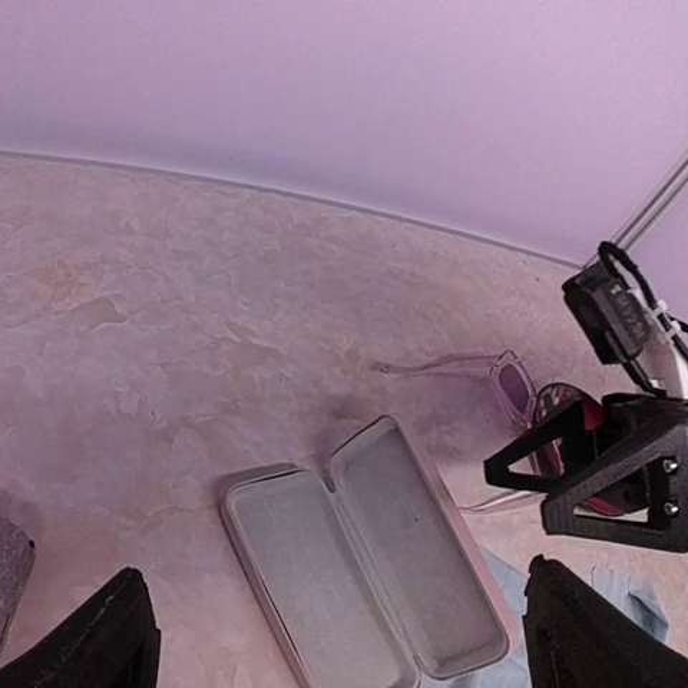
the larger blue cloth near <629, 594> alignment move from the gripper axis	right by 0.284 m / down by 0.298 m
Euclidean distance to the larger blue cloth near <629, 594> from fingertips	0.449 m
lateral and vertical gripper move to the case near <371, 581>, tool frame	right by 0.024 m / down by 0.184 m
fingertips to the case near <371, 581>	0.235 m
